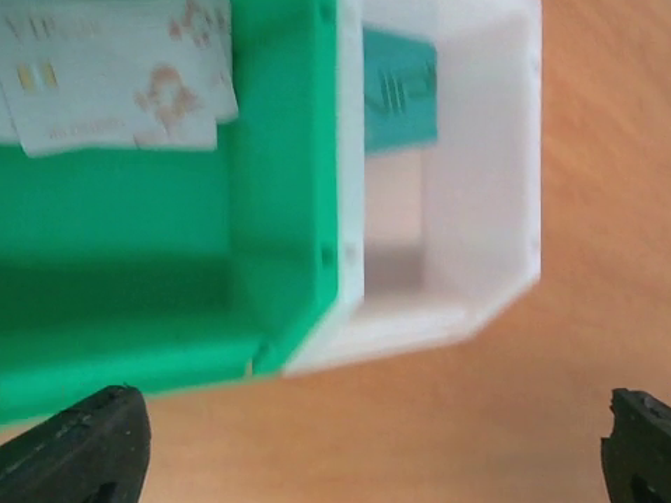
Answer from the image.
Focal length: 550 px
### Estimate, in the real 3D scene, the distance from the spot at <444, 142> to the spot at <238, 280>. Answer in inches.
A string stretched from the spot at <444, 142> to the spot at <238, 280> would measure 5.5 in.

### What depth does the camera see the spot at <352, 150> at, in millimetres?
The camera sees the spot at <352, 150> at a depth of 203 mm.

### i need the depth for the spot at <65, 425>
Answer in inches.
The estimated depth of the spot at <65, 425> from the camera is 3.2 in.

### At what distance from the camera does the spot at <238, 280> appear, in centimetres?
The camera is separated from the spot at <238, 280> by 25.5 cm.

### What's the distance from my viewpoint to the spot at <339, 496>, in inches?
The spot at <339, 496> sits 12.1 in from the camera.

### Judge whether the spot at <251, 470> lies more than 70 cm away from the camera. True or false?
false

